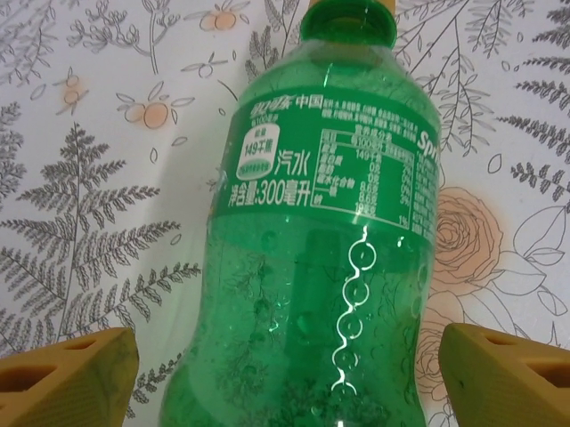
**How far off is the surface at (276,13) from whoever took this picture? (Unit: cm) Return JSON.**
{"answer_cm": 16.5}

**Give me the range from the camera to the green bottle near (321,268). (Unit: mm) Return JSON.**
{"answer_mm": 71}

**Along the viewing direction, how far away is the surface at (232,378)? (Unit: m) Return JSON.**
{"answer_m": 0.073}

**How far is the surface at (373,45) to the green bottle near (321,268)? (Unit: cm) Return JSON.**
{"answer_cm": 6.7}

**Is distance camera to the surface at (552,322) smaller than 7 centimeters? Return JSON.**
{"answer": false}

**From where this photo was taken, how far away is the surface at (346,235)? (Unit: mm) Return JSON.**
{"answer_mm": 71}

